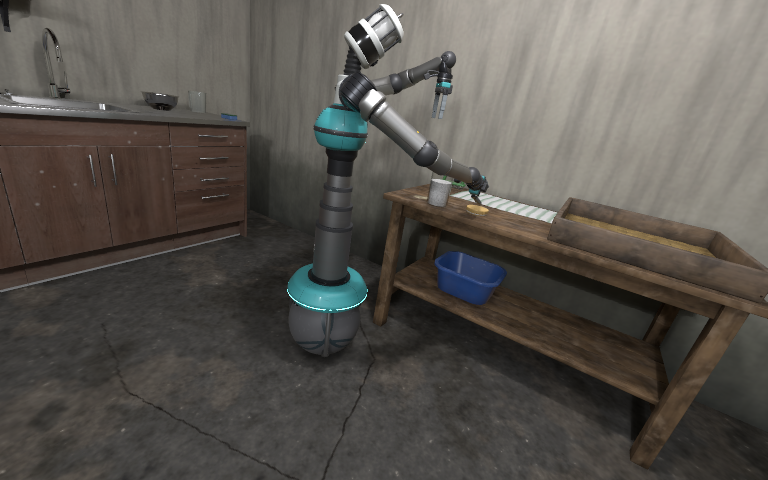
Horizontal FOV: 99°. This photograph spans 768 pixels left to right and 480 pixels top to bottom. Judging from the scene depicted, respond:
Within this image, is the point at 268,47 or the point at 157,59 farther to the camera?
the point at 268,47

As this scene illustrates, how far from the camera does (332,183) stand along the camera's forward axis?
1312mm

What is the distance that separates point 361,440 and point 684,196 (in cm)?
178.2

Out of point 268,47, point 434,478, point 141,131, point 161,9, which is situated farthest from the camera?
point 268,47

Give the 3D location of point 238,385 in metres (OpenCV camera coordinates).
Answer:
(-0.600, 0.600, 1.360)

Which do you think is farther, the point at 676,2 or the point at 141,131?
the point at 141,131

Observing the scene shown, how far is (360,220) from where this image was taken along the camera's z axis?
261.7 centimetres

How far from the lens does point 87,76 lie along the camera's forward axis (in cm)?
205.8

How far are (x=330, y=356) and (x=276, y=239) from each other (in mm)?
1461

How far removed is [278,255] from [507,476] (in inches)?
77.15

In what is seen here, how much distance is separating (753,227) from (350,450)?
192.1cm

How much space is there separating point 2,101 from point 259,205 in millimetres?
1853

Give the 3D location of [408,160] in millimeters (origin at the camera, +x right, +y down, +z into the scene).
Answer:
(168, -546, 2266)

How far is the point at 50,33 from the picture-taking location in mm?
1721

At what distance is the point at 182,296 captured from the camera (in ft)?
6.096

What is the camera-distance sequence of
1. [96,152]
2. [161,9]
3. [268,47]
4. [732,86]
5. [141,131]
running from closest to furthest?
[732,86], [96,152], [141,131], [161,9], [268,47]

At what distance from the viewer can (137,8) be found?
84.73 inches

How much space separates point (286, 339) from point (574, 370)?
5.019 feet

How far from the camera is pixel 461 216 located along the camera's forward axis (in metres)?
1.430

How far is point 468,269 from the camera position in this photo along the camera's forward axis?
1.981 metres

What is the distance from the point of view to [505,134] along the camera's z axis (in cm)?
189.2

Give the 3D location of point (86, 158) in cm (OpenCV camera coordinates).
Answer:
(-155.8, -42.7, 172.8)

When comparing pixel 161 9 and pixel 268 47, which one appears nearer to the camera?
pixel 161 9
